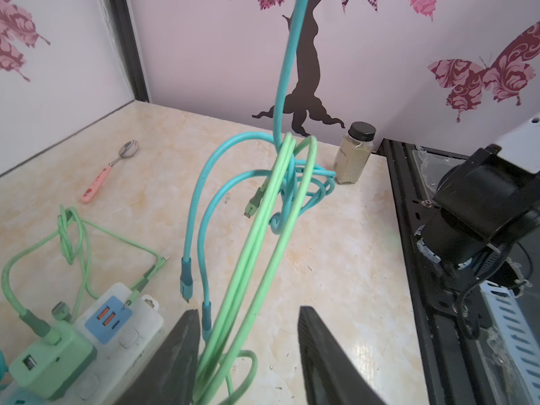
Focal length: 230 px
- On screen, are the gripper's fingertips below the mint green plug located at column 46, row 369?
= no
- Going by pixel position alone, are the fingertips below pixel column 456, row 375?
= no
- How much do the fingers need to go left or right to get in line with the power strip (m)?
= 0.118 left
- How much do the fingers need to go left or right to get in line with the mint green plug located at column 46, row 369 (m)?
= 0.151 left
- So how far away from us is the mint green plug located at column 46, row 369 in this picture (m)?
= 0.171
